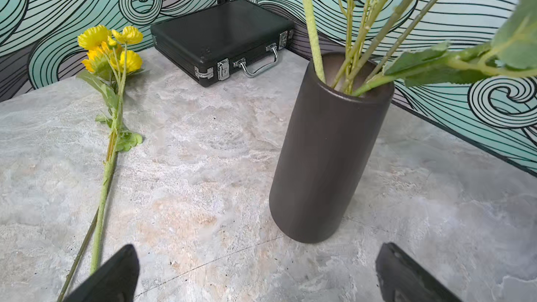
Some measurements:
1. If you had to move the dark vase seen at [336, 121] by hand to line it up with the gripper, which sideways direction in the image would you move it?
[a] right [b] left
[b] left
2. Is the end effector offset to the right relative to the long green stem seen at [319, 72]?
[a] No [b] Yes
[a] No
3. For moving the dark vase seen at [336, 121] to the long green stem seen at [319, 72], state the direction in the image: up or down.
[a] up [b] down
[a] up
